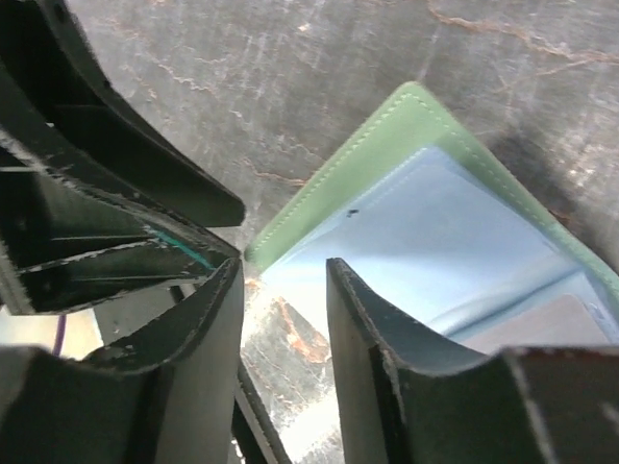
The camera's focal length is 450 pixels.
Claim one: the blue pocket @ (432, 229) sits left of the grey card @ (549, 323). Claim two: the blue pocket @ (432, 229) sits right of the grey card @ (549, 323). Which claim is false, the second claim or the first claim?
the second claim

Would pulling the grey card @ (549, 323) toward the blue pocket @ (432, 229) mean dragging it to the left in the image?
yes

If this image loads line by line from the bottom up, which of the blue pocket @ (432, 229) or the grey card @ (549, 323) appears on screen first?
the grey card

